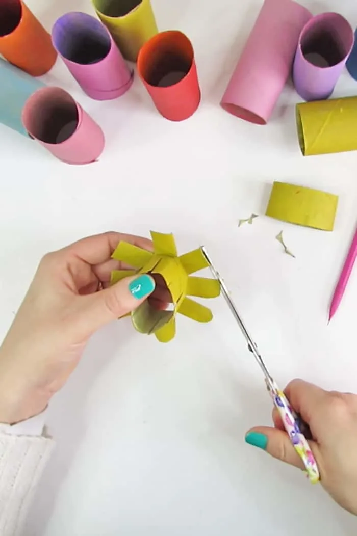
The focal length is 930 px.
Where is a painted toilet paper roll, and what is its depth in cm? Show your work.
Location: (171, 75)
Edge pixels: (161, 32), (181, 120)
Span in pixels = sqrt((181 - 161)^2 + (120 - 32)^2) = 90 px
Physical span ≈ 6.3 cm
Depth = focal length * physical span / span in pixels = 930 * 6.3 / 90 = 65.1 cm
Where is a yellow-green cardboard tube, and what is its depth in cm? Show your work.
Location: (303, 206)
Edge pixels: (270, 198), (335, 214)
Span in pixels = sqrt((335 - 270)^2 + (214 - 198)^2) = 67 px
Physical span ≈ 4.7 cm
Depth = focal length * physical span / span in pixels = 930 * 4.7 / 67 = 65.2 cm
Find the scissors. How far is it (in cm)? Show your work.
Location: (274, 390)
Edge pixels: (202, 245), (319, 478)
Span in pixels = sqrt((319 - 202)^2 + (478 - 245)^2) = 261 px
Physical span ≈ 16.4 cm
Depth = focal length * physical span / span in pixels = 930 * 16.4 / 261 = 58.4 cm
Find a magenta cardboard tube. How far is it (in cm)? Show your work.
Location: (92, 56)
Edge pixels: (62, 16), (120, 96)
Span in pixels = sqrt((120 - 62)^2 + (96 - 16)^2) = 99 px
Physical span ≈ 6.9 cm
Depth = focal length * physical span / span in pixels = 930 * 6.9 / 99 = 64.8 cm
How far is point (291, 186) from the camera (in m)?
0.651
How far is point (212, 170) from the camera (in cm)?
67.1
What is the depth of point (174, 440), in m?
0.654
